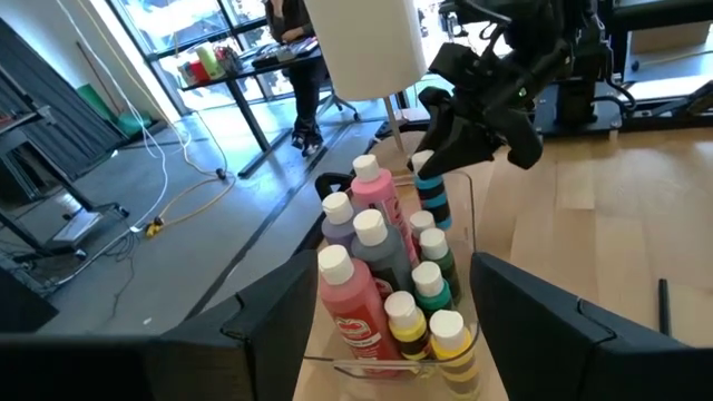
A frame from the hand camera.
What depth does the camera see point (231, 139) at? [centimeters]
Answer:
About 357 centimeters.
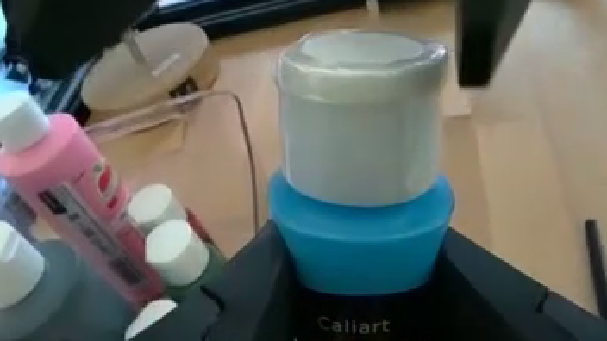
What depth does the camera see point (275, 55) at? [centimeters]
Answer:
About 56 centimeters.
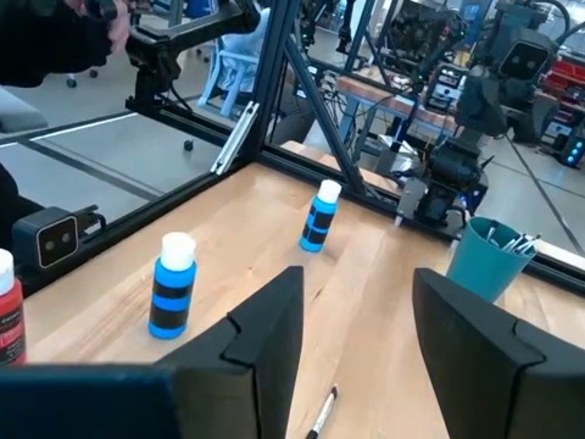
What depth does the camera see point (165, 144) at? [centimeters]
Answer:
About 275 centimeters.
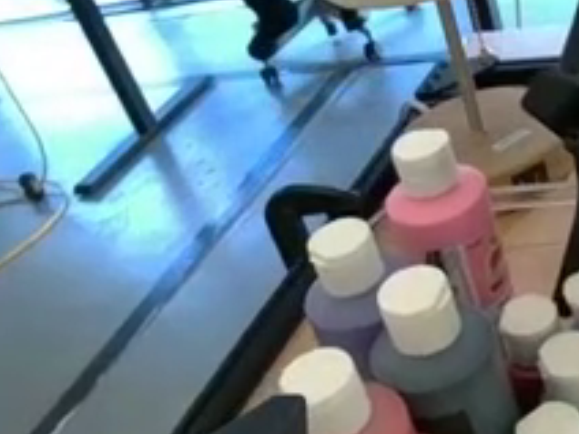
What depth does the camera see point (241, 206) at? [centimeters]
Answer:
About 255 centimeters.
